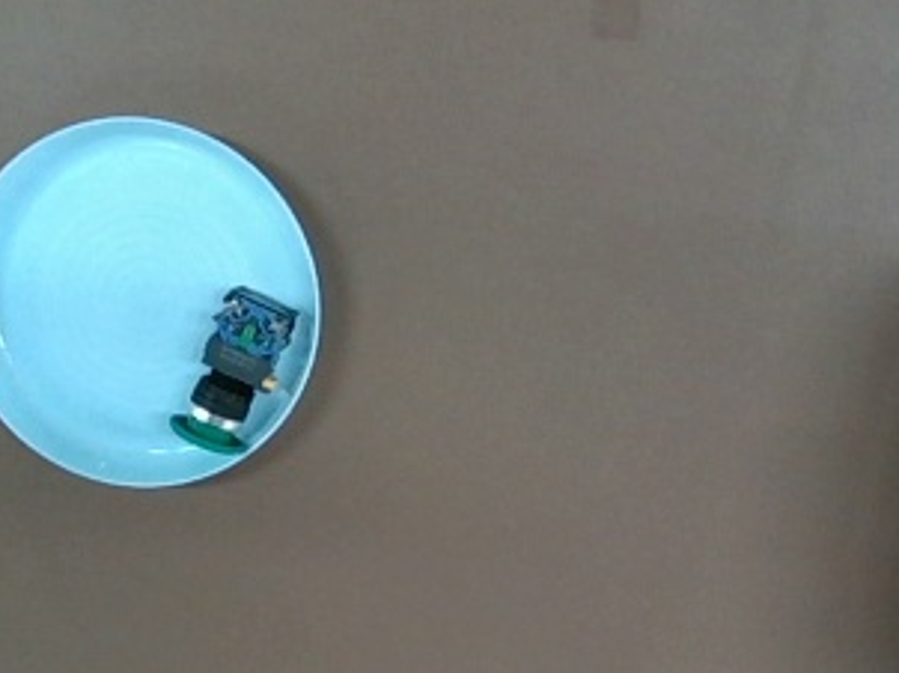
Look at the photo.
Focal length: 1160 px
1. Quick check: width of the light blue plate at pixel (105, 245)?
18.6 centimeters
